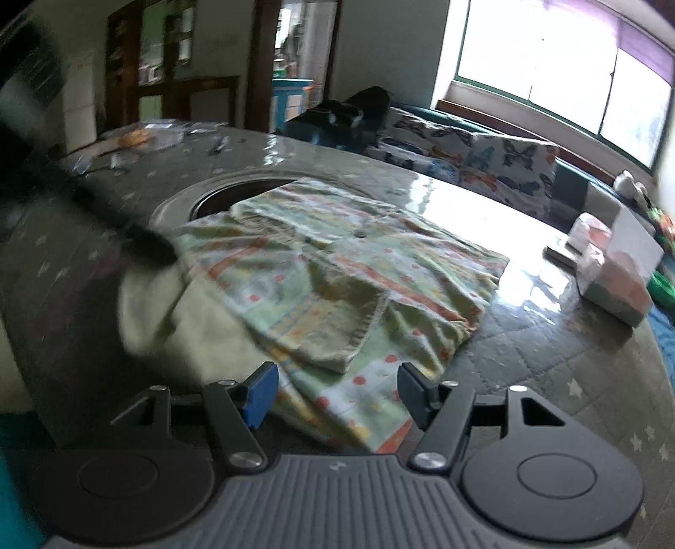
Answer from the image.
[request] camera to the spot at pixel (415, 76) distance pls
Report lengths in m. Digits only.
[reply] 1.715
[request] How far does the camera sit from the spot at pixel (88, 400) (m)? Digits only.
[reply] 0.156
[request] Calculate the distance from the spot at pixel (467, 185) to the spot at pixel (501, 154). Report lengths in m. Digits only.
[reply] 0.305
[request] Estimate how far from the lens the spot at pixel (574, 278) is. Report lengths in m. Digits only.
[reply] 0.380
